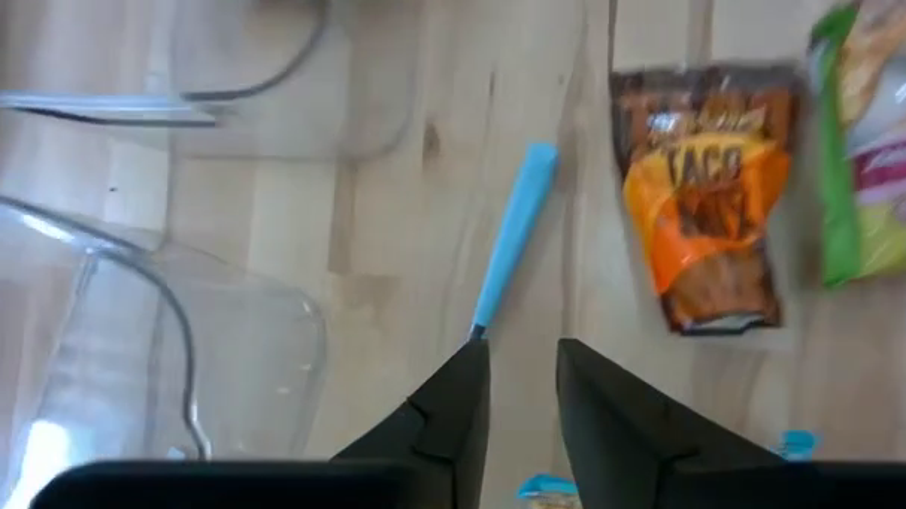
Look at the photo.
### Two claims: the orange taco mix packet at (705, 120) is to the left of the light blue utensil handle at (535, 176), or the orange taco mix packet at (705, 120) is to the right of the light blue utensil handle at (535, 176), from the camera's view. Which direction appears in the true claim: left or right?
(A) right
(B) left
(A) right

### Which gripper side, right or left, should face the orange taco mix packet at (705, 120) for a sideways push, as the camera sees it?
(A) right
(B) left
(A) right

